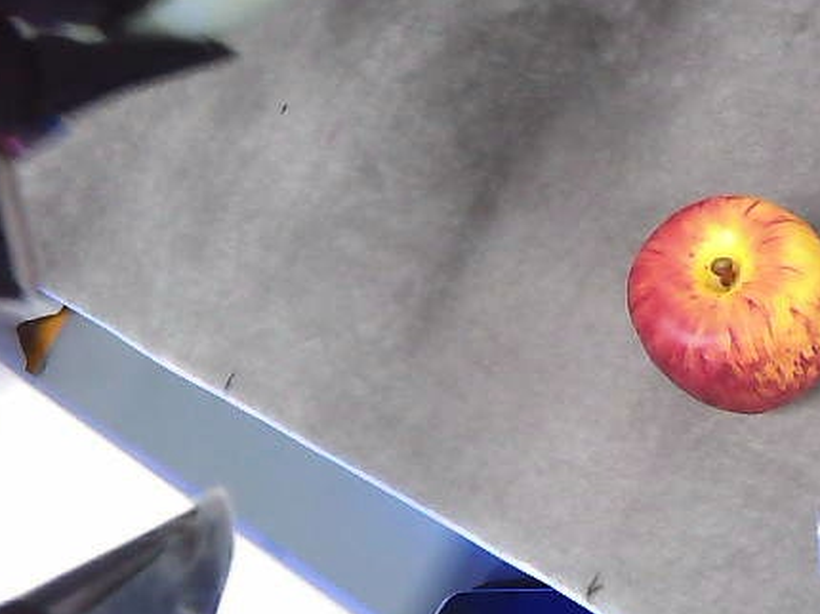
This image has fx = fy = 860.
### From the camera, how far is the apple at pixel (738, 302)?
Approximately 10.7 in

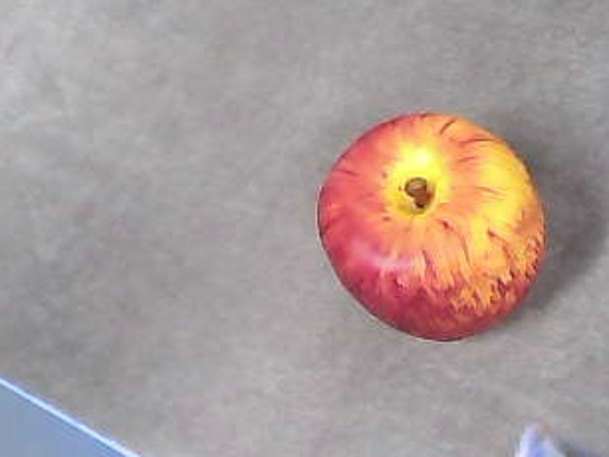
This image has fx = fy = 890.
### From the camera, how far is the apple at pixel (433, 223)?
Approximately 10.7 in

